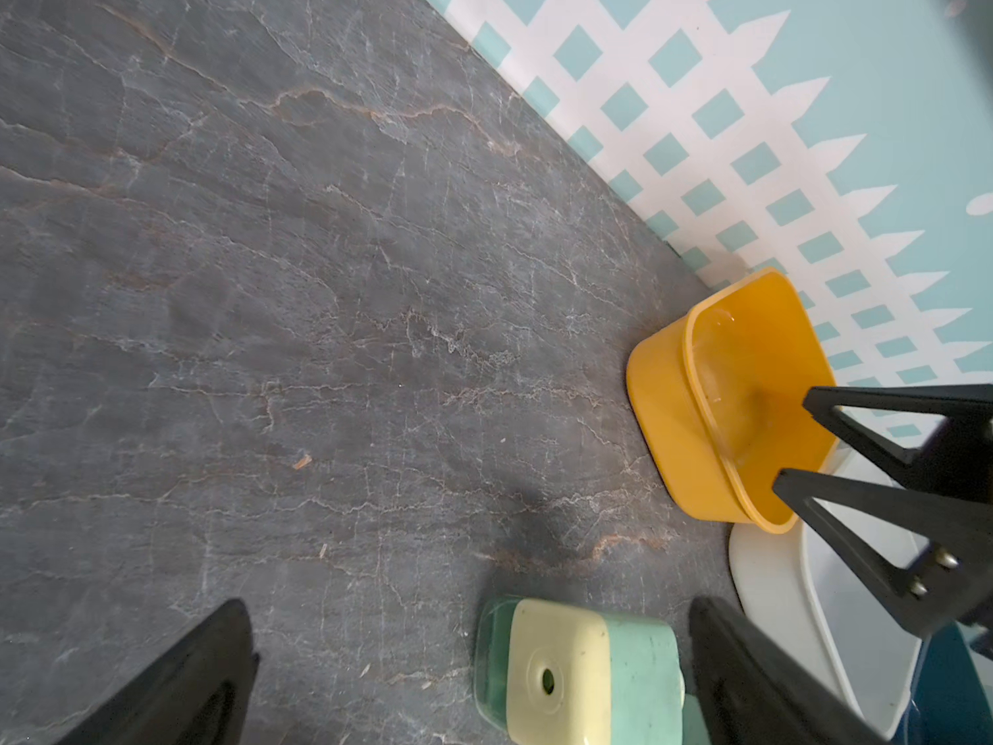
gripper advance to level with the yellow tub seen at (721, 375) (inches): 13.0
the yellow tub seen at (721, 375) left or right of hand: right
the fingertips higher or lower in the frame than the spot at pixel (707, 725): higher
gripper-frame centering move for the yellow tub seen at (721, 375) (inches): right by 10.0 and down by 4.2
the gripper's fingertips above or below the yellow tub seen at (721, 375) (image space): below
